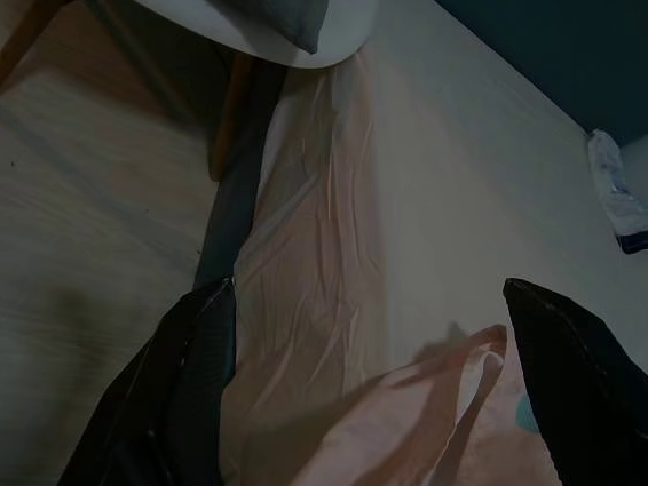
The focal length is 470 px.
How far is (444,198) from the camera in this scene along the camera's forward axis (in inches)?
21.98

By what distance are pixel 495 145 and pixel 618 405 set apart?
74.3 centimetres

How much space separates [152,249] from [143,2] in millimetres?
425

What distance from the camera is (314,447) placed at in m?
0.354

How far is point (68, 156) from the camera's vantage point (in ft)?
2.554

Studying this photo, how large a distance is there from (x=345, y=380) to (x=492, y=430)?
0.120 meters

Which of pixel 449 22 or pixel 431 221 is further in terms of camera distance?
pixel 449 22

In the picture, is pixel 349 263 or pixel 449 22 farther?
pixel 449 22

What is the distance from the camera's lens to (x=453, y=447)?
1.175ft

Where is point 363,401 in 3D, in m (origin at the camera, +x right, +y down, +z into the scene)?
(0.030, 0.123, 0.364)

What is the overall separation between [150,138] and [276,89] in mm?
276

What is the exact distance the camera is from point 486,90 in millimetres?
810

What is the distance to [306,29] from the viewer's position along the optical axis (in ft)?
1.568

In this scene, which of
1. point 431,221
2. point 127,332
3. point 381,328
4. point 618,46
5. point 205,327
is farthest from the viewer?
point 618,46

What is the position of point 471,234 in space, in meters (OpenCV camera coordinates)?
(0.177, -0.009, 0.562)

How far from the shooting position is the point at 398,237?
472mm

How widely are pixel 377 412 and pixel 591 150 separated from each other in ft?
3.094

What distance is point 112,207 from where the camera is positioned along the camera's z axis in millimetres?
785

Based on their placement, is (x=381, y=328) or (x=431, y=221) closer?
(x=381, y=328)

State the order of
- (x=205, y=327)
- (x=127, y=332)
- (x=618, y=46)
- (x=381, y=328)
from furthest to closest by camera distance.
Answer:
1. (x=618, y=46)
2. (x=127, y=332)
3. (x=381, y=328)
4. (x=205, y=327)

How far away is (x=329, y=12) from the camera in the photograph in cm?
55.9

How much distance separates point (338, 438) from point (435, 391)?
0.083m

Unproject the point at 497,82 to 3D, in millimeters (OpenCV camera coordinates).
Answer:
(323, -299, 859)
